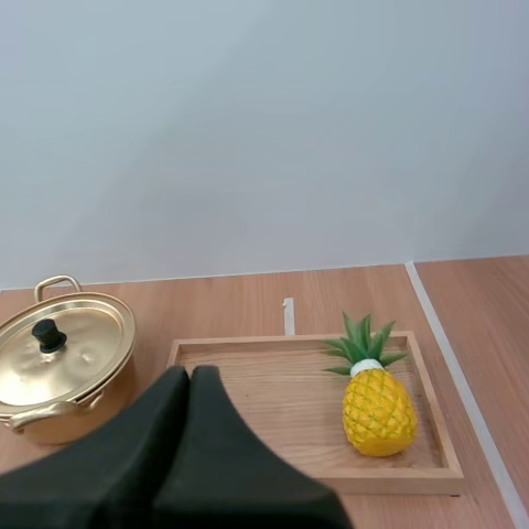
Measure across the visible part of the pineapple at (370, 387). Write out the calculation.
True size ≈ 11.6 cm
Edge pixels: (358, 322), (383, 455)
Size in the image = √((383 − 358)² + (455 − 322)²) = 135 px
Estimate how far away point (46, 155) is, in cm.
52.2
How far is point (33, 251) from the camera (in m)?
0.613
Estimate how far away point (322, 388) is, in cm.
42.2
